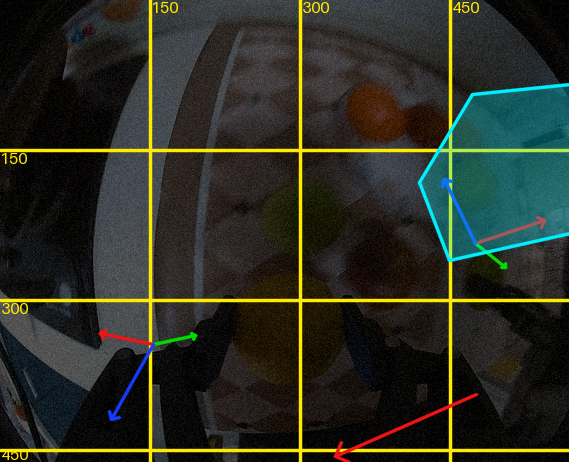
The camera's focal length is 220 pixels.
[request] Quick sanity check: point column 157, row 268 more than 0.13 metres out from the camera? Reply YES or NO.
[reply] YES
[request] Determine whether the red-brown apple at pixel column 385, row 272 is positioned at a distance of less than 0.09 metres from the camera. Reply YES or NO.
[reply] NO
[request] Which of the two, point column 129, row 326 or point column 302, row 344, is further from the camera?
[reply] Point column 129, row 326 is further.
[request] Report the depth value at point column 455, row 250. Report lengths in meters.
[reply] 0.215 metres or so.
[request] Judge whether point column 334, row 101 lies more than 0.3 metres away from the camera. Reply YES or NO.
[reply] NO
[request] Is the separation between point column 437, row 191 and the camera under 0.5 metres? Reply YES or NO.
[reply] YES
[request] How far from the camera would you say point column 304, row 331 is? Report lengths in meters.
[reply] It's 0.089 metres away.
